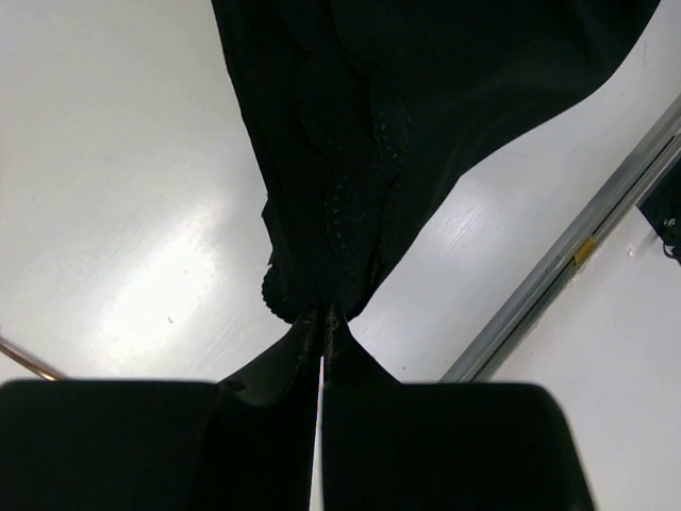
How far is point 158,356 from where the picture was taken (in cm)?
41.1

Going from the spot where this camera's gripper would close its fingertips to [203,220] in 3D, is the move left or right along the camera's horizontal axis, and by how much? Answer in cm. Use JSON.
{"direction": "left", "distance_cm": 12.7}

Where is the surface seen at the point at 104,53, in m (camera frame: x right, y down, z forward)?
(-0.213, -0.185, 0.373)

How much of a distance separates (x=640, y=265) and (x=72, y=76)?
65.9 centimetres

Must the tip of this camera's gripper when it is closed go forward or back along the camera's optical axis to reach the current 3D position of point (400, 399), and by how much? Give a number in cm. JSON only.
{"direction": "back", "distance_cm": 11.6}

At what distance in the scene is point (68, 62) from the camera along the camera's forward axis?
368 mm

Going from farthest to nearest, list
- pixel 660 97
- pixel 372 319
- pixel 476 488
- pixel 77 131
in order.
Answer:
pixel 660 97 > pixel 372 319 > pixel 77 131 > pixel 476 488

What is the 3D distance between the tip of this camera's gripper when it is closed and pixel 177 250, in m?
0.298

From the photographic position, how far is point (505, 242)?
0.482 metres

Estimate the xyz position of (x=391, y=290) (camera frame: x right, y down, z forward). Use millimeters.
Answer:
(55, 33, 458)

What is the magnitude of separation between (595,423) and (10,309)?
0.671 metres

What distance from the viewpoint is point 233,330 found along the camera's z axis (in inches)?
16.71

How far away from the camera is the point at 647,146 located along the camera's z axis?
1.676ft

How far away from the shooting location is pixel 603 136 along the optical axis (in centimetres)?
49.6

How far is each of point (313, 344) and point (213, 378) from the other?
36.0 centimetres

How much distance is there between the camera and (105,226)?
388mm

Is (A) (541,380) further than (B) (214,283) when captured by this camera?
Yes

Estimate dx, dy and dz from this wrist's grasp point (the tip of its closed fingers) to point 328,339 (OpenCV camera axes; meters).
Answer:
(0.003, 0.004, -0.042)

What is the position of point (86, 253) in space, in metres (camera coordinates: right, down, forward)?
(-0.237, -0.005, 0.387)

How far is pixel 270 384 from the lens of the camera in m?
0.077

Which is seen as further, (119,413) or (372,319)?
(372,319)

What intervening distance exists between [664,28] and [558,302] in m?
0.352

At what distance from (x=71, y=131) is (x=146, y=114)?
66 millimetres

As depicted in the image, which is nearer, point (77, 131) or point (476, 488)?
point (476, 488)

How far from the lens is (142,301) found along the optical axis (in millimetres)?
402

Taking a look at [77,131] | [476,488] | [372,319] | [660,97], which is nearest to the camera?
[476,488]

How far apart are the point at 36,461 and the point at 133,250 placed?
1.330ft
